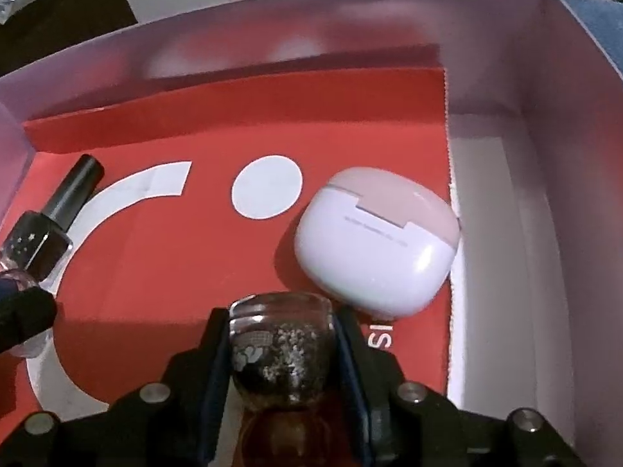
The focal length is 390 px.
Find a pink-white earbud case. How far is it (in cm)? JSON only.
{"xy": [376, 250], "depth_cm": 11.5}
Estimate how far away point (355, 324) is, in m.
0.10
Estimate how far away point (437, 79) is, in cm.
14.6
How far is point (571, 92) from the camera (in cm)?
10.2
